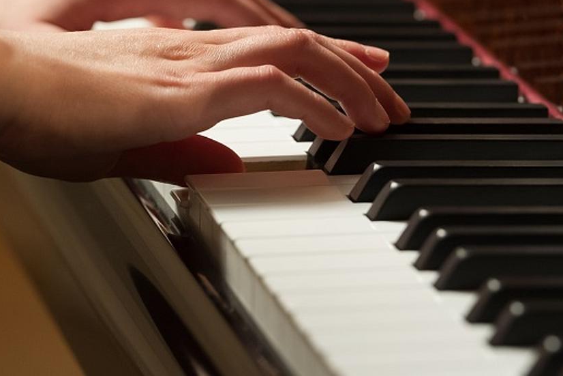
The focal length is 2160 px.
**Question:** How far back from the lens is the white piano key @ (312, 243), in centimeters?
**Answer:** 70.4

